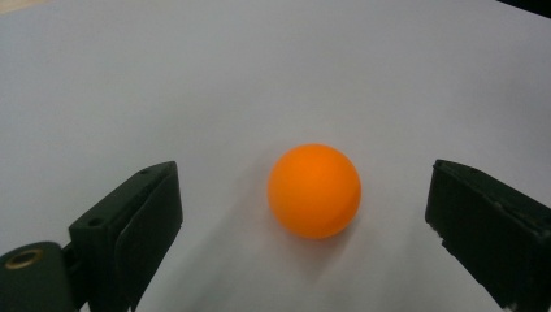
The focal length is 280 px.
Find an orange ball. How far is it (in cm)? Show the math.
Position in the image: (315, 190)
Edges: (307, 238), (320, 144)
Span in pixels = √((320 − 307)² + (238 − 144)²) = 95 px
Physical span ≈ 3.8 cm
Depth = focal length × physical span / span in pixels = 280 × 3.8 / 95 = 11.2 cm
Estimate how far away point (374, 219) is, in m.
0.138
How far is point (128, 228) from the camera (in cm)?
6.3
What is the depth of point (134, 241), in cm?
6.6
